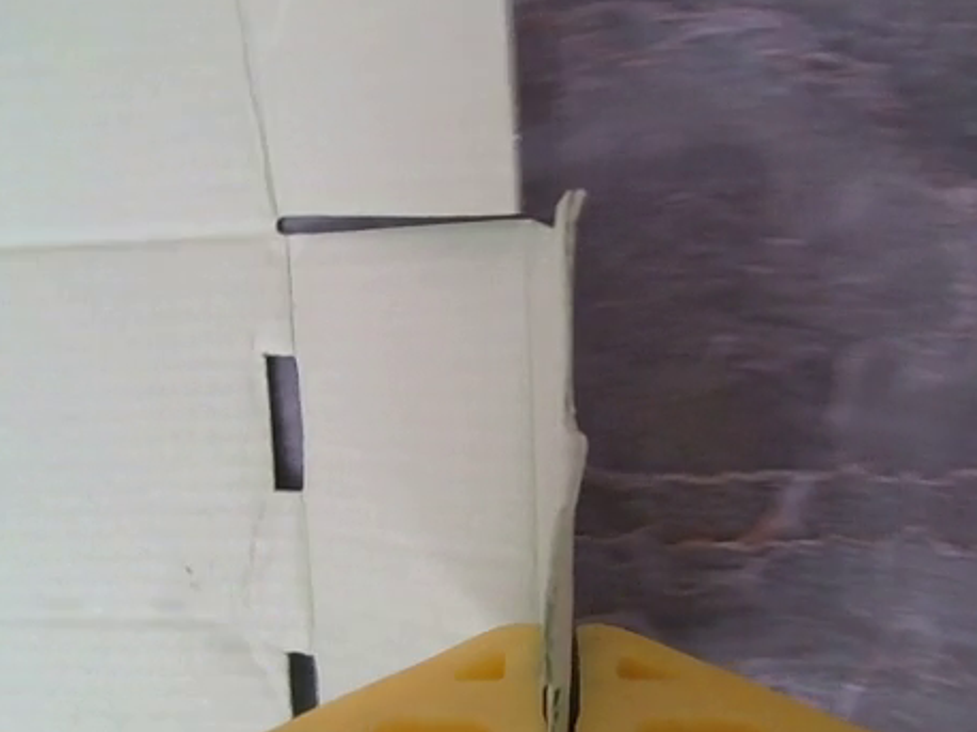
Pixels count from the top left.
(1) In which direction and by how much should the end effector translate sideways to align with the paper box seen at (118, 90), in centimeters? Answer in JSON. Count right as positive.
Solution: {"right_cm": -6.4}
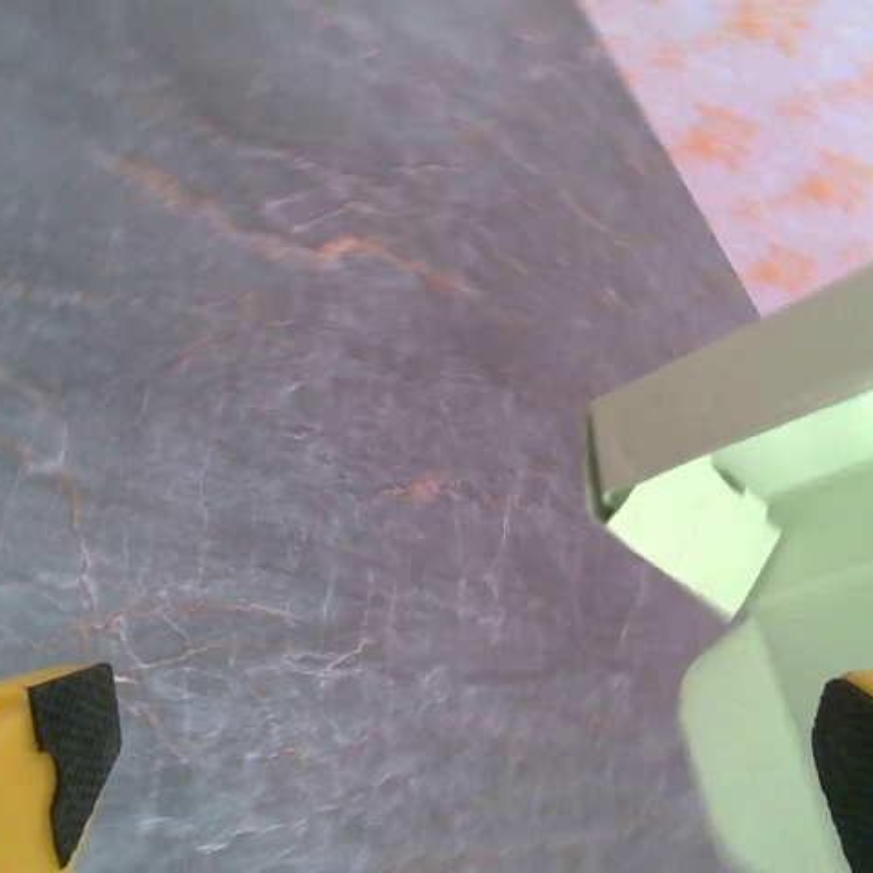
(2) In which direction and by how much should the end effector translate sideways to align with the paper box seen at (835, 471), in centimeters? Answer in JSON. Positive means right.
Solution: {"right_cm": 13.4}
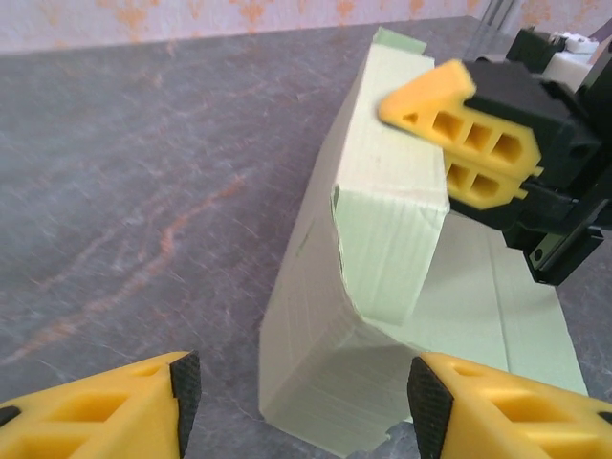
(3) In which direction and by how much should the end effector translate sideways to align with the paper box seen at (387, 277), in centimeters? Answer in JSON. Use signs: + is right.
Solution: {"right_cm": 2.8}
